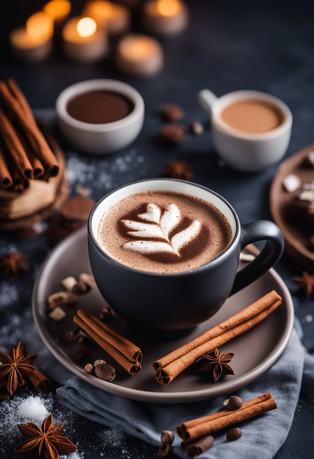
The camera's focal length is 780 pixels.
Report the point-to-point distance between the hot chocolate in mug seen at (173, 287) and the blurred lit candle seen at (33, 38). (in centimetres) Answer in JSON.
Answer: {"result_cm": 45.4}
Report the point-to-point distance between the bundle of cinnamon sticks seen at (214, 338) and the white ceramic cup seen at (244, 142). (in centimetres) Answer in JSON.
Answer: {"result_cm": 20.3}
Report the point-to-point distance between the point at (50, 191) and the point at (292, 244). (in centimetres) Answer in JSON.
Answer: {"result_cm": 18.5}
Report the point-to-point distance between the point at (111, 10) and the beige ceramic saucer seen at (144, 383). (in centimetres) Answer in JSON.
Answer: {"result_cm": 52.3}
